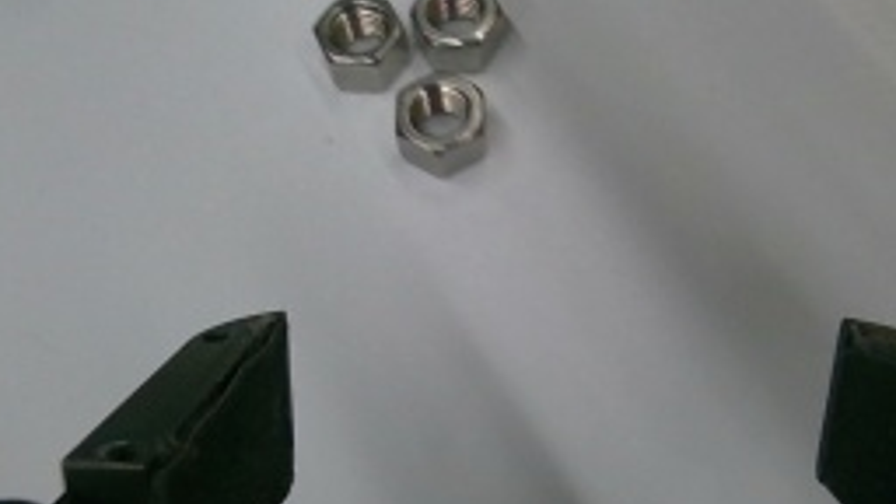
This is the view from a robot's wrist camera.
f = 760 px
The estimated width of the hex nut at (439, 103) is 2 cm.
